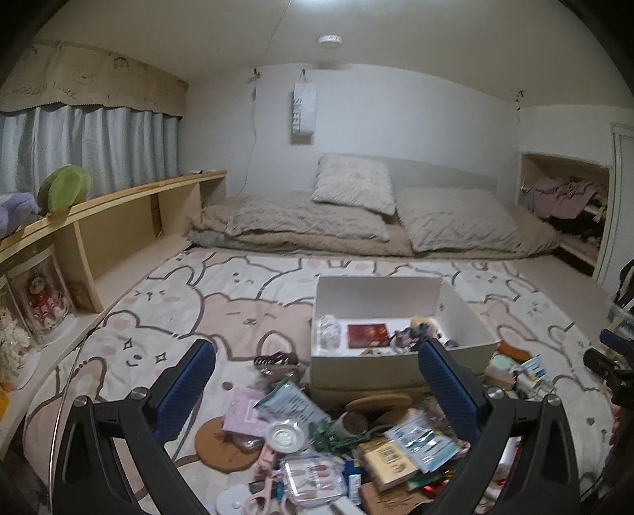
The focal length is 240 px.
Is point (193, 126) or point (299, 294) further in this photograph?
point (193, 126)

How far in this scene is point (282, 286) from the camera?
0.731m

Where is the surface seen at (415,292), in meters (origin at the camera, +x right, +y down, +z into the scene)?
(0.243, 0.049, 0.550)

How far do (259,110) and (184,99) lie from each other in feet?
1.679

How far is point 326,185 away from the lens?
106.1 cm

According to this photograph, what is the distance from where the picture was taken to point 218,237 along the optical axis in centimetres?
95.1

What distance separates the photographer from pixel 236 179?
1.301 m

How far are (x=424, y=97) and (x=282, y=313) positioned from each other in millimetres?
1395

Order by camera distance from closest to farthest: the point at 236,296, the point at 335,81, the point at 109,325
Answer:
the point at 109,325 < the point at 236,296 < the point at 335,81

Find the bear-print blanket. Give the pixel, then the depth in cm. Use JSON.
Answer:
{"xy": [159, 317], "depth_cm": 51.8}

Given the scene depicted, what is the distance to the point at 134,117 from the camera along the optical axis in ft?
2.401

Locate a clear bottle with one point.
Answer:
[329,331]

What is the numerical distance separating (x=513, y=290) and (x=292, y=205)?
962 millimetres

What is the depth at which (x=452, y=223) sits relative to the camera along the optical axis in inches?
37.80

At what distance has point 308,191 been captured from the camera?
51.50 inches

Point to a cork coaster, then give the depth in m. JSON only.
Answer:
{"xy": [226, 444], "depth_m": 0.261}

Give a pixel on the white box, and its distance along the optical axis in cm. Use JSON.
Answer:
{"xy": [380, 365], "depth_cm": 31.4}

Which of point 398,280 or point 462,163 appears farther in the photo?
point 462,163

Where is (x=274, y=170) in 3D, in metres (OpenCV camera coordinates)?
(-0.224, -0.568, 1.279)

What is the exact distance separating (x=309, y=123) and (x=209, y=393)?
3.974ft

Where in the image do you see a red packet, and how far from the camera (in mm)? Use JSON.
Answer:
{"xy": [367, 334], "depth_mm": 495}

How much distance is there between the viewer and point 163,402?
2.44 inches
